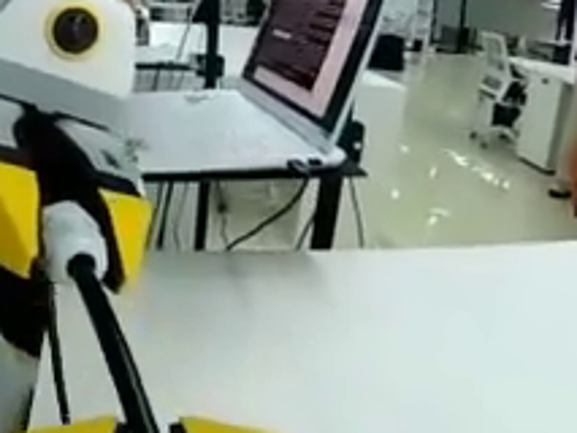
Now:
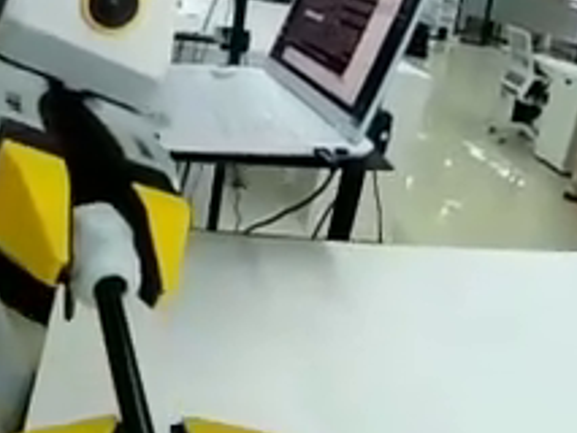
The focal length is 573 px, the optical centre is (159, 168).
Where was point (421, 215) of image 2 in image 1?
[407, 224]
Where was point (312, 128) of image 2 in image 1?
[285, 142]
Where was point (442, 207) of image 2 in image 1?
[430, 215]
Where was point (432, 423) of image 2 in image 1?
[421, 413]
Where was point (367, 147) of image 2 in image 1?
[339, 156]
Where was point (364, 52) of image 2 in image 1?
[330, 65]
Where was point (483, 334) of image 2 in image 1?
[468, 327]
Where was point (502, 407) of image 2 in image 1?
[491, 393]
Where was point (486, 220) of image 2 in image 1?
[473, 225]
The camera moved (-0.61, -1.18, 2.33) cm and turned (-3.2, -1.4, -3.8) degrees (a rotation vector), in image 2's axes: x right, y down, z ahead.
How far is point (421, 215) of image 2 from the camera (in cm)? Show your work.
Match in image 1: (407, 224)
Lens distortion: too large to triangulate
Depth by eye ≈ 251.6 cm
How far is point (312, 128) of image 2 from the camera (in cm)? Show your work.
Match in image 1: (285, 142)
Lens distortion: small
Without the rotation = (285, 142) rotated by (3.2, 1.4, 3.8) degrees = (303, 119)
Disparity in x = 303 − 312 = -9 px, too small to triangulate
Depth by eye ≈ 62.9 cm
